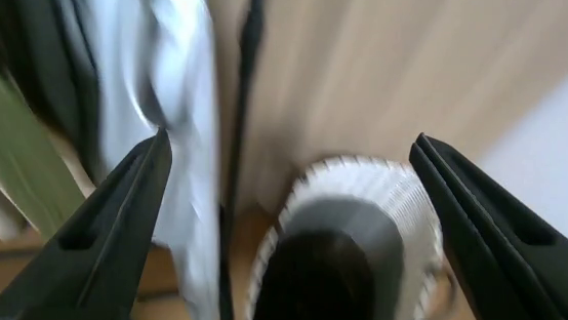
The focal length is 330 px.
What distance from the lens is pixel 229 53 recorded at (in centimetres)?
66.9

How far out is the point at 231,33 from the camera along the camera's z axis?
24.98 inches

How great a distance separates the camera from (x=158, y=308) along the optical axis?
854 millimetres

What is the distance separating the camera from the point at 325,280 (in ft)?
3.181

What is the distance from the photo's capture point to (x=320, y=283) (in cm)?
96.4

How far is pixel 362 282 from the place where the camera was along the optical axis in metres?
0.971

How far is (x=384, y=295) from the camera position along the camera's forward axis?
87.8cm

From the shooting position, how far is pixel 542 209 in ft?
3.266
